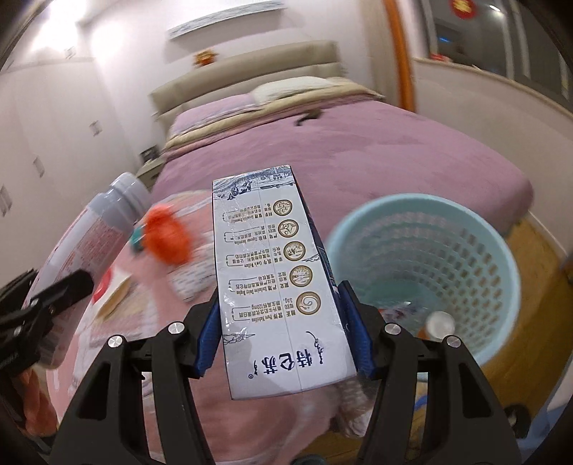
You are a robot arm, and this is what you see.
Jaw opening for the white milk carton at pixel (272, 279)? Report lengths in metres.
I'd estimate 0.055 metres.

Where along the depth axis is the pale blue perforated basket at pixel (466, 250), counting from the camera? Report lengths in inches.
It's roughly 10.4 inches from the lens.

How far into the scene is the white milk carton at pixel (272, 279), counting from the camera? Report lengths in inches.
Around 4.0 inches.

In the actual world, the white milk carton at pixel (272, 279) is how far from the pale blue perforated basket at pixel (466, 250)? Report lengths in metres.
Roughly 0.335 metres in a straight line.

